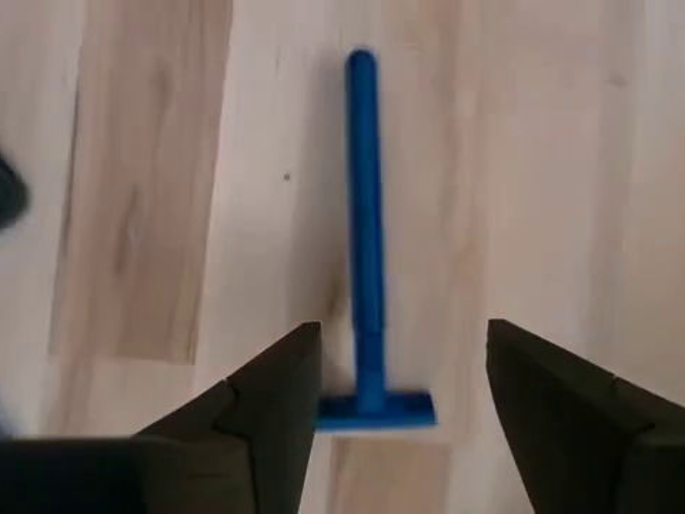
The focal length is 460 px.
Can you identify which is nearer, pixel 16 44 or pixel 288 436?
pixel 288 436

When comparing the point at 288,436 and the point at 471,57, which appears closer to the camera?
the point at 288,436

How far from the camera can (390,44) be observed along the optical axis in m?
0.143

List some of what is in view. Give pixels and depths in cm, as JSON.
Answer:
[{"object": "slim blue plastic razor", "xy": [363, 236], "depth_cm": 13.4}]

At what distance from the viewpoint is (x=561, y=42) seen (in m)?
0.145

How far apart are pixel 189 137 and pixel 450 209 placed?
82 mm

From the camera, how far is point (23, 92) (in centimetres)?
13.9

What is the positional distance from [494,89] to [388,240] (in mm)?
59

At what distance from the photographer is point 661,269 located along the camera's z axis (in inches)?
5.72

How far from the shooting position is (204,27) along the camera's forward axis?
14.1cm

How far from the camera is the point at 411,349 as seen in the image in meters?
0.142

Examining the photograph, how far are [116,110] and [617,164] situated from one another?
0.517 feet

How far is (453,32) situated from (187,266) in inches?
4.33

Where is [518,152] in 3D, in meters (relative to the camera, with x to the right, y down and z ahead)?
(0.056, -0.033, 0.144)

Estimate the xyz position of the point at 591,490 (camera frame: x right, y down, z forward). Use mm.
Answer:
(36, 34, 64)

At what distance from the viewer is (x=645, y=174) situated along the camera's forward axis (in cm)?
14.5

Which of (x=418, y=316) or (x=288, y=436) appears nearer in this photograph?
(x=288, y=436)

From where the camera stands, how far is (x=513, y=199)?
0.144m
